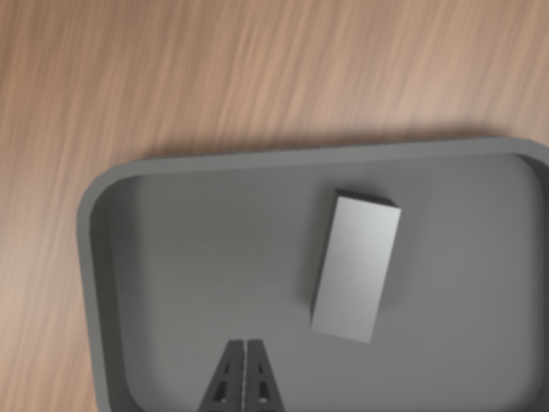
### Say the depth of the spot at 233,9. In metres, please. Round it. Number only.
0.26

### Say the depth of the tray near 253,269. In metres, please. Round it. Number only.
0.28

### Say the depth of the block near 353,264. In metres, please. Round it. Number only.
0.24

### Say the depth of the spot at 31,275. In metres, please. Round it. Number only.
0.29

